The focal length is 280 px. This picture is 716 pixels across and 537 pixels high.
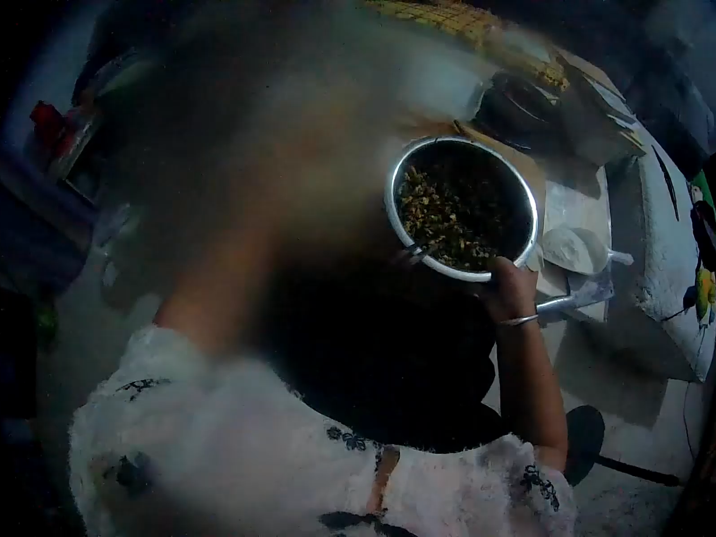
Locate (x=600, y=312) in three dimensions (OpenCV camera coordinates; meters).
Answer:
(0.550, 0.099, 0.445)

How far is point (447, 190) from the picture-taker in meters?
0.459

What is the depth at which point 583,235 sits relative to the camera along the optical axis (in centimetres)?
46.7

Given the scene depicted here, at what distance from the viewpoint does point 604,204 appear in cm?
53.0

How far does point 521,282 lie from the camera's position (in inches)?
17.14

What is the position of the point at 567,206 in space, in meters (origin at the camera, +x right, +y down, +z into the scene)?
(0.507, -0.160, 0.521)

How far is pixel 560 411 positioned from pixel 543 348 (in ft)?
0.320

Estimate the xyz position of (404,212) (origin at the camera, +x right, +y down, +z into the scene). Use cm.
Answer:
(6.8, -8.2, 39.7)

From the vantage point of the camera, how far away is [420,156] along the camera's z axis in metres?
0.473

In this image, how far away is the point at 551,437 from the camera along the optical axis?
241 mm

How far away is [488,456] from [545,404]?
5.36 inches

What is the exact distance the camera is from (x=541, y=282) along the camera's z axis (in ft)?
1.497

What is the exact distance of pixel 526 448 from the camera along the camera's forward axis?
18.4cm

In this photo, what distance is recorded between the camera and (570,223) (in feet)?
1.653
